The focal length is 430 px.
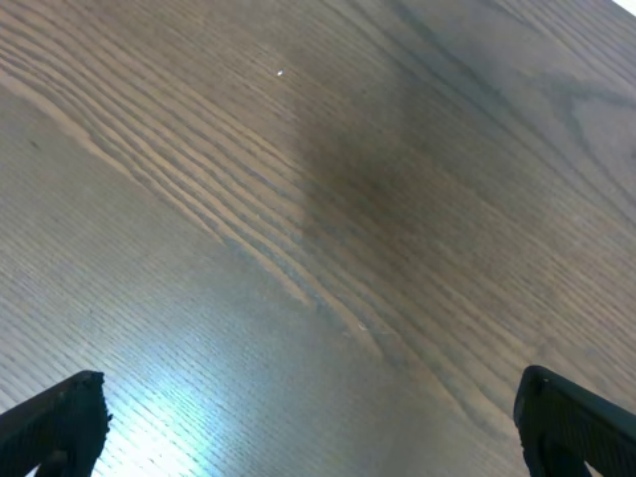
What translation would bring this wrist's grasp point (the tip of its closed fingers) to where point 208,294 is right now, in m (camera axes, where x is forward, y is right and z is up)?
(0.202, -0.072, -0.005)

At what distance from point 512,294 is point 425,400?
3.95 inches

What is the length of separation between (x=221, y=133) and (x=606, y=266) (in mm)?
306

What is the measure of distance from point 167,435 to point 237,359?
0.07 metres

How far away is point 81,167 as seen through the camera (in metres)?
0.30

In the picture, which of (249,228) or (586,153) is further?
(586,153)

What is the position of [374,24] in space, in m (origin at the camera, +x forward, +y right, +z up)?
(0.338, 0.044, 0.168)

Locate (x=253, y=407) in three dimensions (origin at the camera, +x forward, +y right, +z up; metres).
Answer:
(0.291, -0.044, -0.115)

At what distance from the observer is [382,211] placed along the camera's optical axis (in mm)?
319

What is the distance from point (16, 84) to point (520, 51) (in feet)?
1.26

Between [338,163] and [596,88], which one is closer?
[338,163]

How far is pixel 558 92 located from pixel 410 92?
12.2 cm

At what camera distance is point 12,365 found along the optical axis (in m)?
0.28

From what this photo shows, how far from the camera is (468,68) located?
0.34m

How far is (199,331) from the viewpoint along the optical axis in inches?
11.54

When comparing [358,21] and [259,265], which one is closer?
[259,265]

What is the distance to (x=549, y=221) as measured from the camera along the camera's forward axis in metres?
0.33

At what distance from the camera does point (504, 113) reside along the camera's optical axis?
13.39 inches

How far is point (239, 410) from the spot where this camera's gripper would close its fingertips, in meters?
0.22

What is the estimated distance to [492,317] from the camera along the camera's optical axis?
1.041 feet

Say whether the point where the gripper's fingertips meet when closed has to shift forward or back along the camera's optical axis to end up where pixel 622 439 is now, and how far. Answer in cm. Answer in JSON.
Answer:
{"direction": "back", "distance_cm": 2.8}

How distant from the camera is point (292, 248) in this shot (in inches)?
12.12

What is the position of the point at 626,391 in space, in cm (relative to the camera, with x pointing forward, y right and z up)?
(32.1, 22.6, -11.3)

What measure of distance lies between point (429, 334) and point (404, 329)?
1.9cm

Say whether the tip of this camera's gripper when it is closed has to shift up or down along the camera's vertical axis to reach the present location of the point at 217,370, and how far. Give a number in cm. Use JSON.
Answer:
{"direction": "down", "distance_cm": 5.6}
